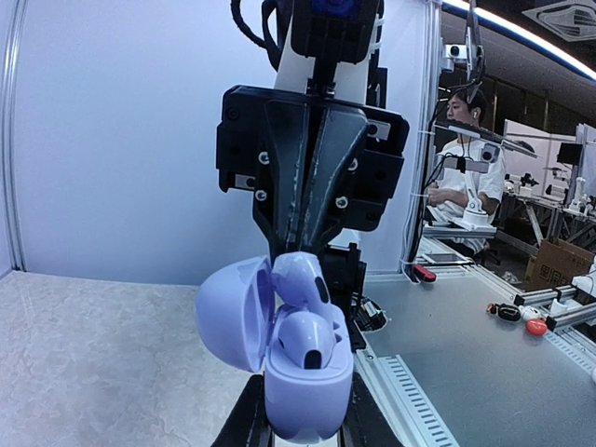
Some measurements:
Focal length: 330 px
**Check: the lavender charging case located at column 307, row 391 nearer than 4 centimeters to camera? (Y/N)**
N

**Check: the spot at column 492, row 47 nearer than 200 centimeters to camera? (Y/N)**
N

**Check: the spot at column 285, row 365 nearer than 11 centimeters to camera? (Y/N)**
Y

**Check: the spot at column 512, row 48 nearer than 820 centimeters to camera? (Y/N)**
Y

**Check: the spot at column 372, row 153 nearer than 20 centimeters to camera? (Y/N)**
Y

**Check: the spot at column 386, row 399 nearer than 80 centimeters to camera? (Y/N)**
Y

